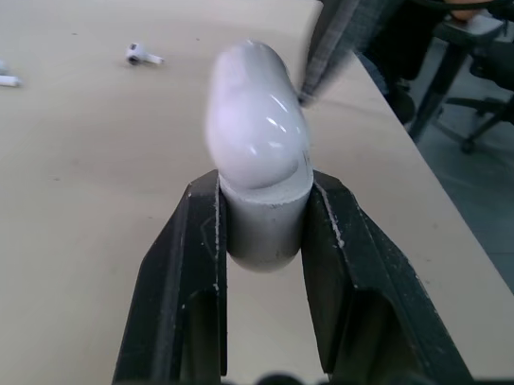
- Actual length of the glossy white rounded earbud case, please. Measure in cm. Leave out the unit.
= 5.2
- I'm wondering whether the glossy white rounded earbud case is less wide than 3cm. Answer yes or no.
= Yes
